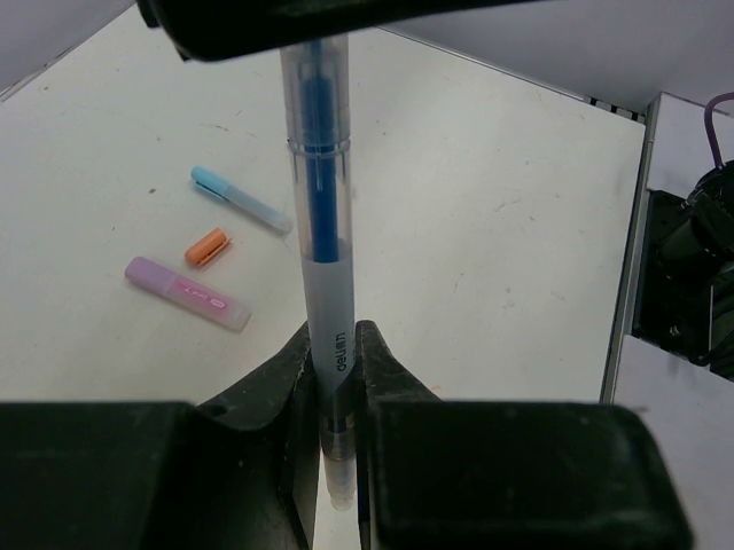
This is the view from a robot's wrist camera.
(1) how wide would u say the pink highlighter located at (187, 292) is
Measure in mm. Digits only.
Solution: 25
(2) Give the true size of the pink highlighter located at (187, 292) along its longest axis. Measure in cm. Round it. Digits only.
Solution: 12
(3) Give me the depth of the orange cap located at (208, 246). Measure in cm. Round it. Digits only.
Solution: 42
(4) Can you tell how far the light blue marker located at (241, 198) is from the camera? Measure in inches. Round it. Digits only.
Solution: 18
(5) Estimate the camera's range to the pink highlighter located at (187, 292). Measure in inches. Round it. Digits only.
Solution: 16
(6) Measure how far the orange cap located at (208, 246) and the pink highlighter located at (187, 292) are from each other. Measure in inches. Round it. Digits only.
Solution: 2
